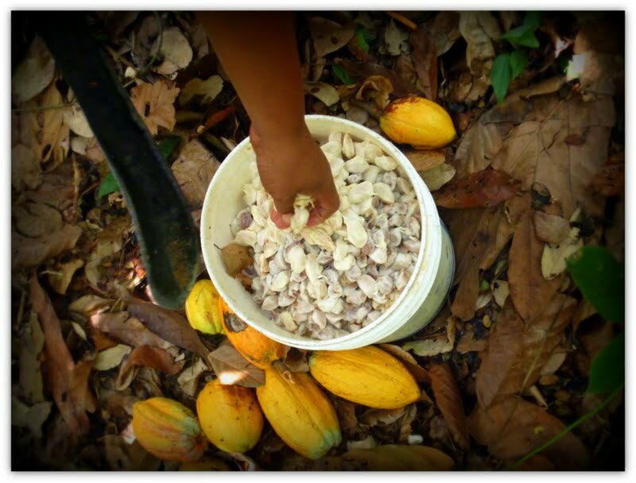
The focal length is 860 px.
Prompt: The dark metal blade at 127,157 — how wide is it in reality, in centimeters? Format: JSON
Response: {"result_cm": 5.6}

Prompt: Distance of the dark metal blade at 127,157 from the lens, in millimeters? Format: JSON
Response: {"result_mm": 958}

